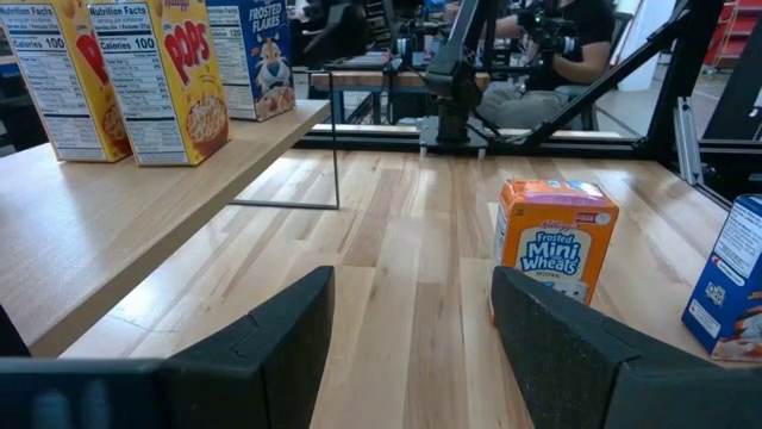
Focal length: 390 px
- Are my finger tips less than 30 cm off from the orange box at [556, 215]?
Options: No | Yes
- Yes
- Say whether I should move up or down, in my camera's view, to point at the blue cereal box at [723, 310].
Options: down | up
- down
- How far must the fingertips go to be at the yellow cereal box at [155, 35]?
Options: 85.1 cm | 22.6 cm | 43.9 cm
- 22.6 cm
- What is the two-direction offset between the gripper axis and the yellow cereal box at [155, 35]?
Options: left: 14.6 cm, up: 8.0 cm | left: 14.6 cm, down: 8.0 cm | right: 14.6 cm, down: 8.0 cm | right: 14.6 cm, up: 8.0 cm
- left: 14.6 cm, up: 8.0 cm
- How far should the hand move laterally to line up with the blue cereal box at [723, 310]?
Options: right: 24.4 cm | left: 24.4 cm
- right: 24.4 cm
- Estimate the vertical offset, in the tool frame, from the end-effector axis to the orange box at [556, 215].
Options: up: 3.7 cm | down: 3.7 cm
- down: 3.7 cm
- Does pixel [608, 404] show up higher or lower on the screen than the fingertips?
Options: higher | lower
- lower
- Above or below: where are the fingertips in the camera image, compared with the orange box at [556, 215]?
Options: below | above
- below
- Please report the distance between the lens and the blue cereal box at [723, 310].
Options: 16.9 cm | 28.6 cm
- 28.6 cm
